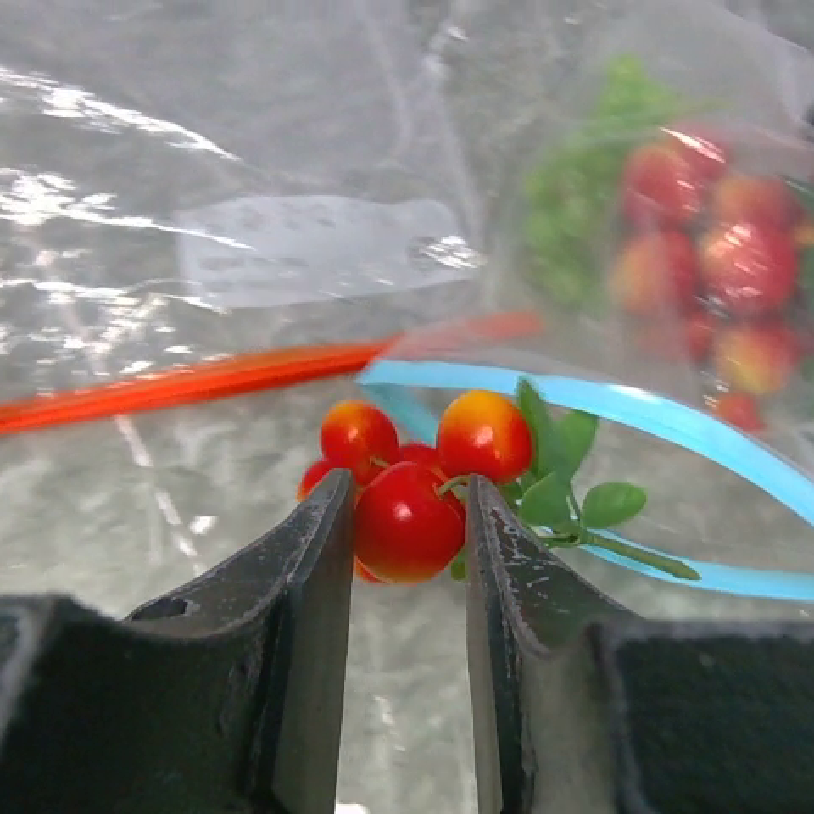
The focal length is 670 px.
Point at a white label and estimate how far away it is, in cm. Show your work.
Location: (258, 253)
Edges: (180, 260), (457, 232)
Size in the image = sqrt((457 - 180)^2 + (260 - 232)^2) = 278 px
True size ≈ 13.5 cm
Depth = focal length * true size / size in the image = 670 * 13.5 / 278 = 32.5 cm
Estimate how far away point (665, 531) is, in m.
0.30
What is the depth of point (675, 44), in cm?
42.0
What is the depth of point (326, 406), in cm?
29.4
